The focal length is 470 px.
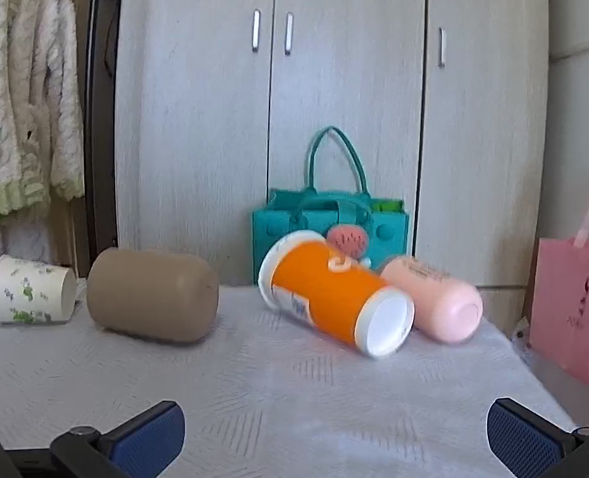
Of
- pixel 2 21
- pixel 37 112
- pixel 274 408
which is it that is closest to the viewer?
pixel 274 408

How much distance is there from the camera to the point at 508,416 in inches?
4.12

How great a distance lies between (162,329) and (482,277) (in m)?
0.979

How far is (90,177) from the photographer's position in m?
0.796

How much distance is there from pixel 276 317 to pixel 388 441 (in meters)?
0.215

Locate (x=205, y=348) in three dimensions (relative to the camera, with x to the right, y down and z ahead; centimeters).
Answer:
(-7.6, 9.1, 38.5)

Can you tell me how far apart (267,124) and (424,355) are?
0.750 meters

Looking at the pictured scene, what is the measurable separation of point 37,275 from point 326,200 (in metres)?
0.613

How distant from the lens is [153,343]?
15.34 inches

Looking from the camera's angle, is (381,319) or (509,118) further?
(509,118)

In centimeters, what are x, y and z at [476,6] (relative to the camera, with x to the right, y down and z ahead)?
(43.0, -58.9, 99.9)

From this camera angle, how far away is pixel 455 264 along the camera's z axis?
1.139m

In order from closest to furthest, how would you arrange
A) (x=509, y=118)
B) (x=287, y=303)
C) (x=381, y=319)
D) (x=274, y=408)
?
1. (x=274, y=408)
2. (x=381, y=319)
3. (x=287, y=303)
4. (x=509, y=118)

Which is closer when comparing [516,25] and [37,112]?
[37,112]

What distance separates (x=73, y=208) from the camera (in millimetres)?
1149

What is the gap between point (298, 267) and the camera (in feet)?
1.403

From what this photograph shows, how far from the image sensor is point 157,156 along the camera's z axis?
1019mm

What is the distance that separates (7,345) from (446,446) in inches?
14.85

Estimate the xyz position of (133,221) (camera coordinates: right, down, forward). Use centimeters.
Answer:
(-37.2, -4.6, 104.3)

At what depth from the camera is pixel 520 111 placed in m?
1.066

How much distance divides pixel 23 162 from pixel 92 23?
0.948 ft

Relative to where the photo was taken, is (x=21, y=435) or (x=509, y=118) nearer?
(x=21, y=435)

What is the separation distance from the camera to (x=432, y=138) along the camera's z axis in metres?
1.064
